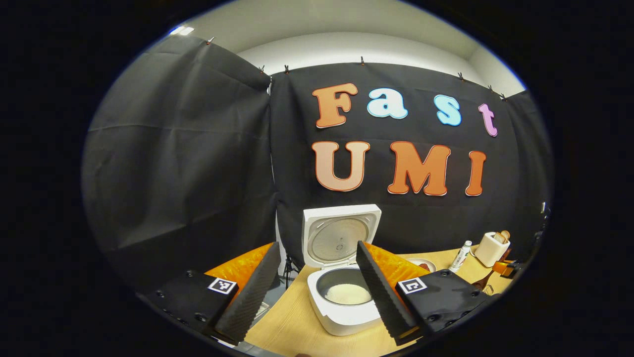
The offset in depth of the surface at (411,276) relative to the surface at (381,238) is -0.752 m.
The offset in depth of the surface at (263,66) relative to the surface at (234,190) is 0.156 m.
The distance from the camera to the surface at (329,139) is 0.866 m.
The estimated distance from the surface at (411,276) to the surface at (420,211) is 0.860 m.
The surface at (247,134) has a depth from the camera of 0.761 m.
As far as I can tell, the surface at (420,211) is 0.749 m from the camera.
